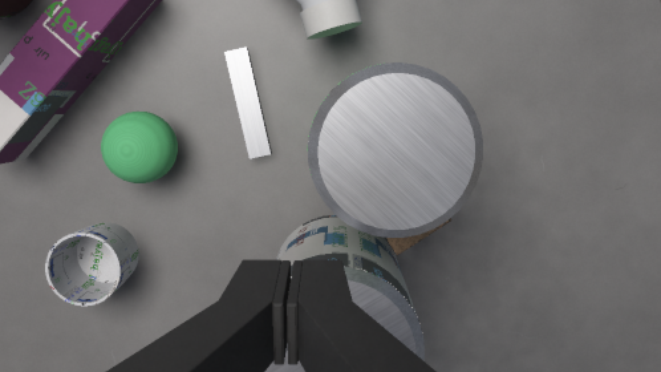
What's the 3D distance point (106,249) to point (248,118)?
Roughly 0.116 meters
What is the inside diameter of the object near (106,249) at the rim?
Roughly 0.037 meters
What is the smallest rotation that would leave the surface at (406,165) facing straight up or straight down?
Roughly 0°
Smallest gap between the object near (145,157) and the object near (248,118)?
Roughly 0.037 meters
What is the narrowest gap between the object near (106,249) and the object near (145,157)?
Roughly 0.031 meters
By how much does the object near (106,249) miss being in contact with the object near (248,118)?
Roughly 0.085 meters
